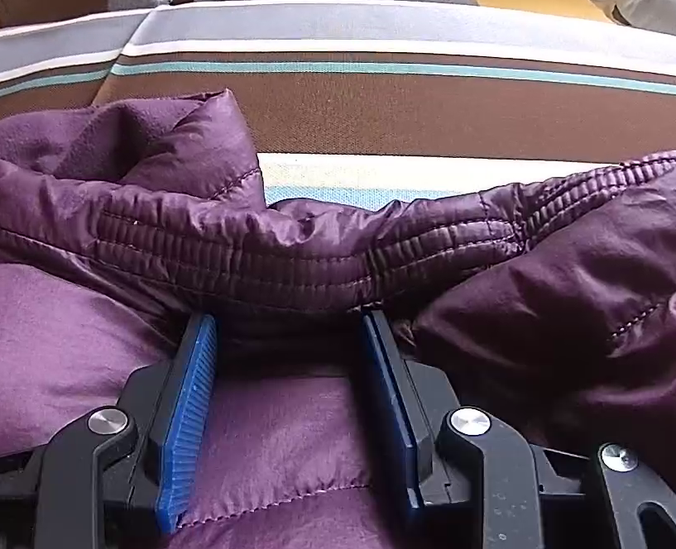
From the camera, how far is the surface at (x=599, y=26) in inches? 10 in
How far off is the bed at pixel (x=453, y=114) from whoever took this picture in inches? 8 in
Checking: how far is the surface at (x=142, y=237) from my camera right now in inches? 5 in
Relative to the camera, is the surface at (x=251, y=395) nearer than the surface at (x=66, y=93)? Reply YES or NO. YES
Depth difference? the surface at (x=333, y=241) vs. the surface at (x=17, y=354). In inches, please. 1 in
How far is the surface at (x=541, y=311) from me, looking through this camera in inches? 4 in
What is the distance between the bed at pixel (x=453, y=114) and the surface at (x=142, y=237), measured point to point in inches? 5 in
